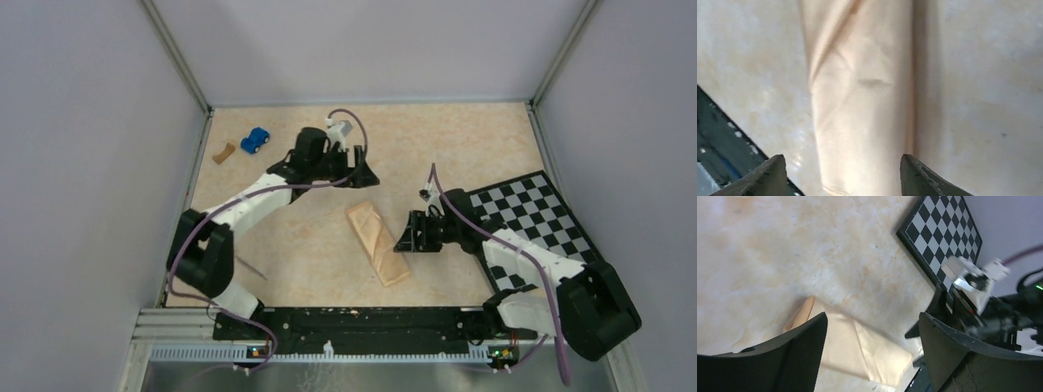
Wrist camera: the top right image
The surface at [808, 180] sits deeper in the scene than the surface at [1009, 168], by 5 inches.
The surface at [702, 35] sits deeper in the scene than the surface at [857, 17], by 6 inches.
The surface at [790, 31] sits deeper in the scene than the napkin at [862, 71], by 2 inches.
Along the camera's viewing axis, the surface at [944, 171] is 7 inches out.
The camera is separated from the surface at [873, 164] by 8 inches.
